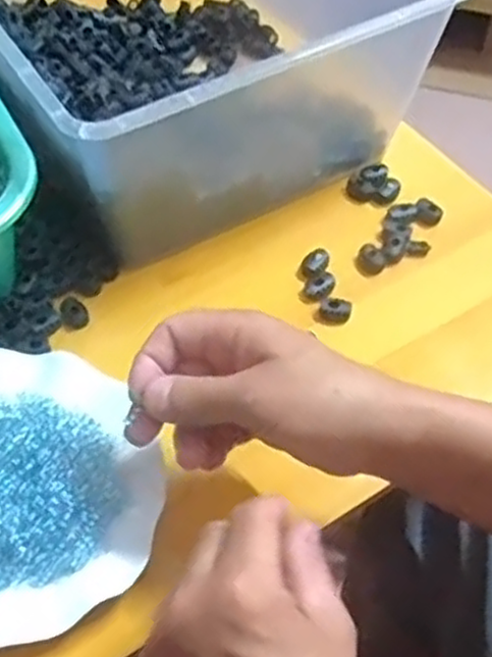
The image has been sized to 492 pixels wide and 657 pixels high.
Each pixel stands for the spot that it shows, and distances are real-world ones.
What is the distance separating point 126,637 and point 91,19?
1.613 ft

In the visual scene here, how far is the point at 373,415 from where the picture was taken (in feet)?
1.156

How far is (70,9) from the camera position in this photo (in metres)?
0.647

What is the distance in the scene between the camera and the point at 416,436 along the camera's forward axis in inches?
13.81

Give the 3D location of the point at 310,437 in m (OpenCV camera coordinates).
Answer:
(0.030, 0.052, 0.358)

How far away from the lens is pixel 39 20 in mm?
609

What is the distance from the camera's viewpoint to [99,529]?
0.410 metres

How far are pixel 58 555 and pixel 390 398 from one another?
0.653ft

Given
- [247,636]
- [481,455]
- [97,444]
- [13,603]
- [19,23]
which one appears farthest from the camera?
[19,23]

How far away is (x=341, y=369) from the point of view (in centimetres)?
36.3

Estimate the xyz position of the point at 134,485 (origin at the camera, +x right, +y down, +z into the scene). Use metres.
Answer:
(-0.063, 0.090, 0.424)

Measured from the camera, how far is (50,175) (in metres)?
0.605

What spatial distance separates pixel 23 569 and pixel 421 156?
44.2 cm

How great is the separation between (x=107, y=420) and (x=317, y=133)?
29.3 centimetres

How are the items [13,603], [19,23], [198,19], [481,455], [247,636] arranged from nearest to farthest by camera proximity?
1. [247,636]
2. [481,455]
3. [13,603]
4. [19,23]
5. [198,19]

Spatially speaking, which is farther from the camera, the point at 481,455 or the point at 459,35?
the point at 459,35

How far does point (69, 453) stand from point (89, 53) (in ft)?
1.134

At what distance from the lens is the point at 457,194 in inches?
23.89

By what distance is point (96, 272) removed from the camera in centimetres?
54.6

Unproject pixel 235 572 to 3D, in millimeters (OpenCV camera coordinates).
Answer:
(-4, 97, 290)

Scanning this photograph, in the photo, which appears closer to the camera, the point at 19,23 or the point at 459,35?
the point at 19,23

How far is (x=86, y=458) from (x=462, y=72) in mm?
1352

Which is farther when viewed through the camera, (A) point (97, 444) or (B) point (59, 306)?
(B) point (59, 306)
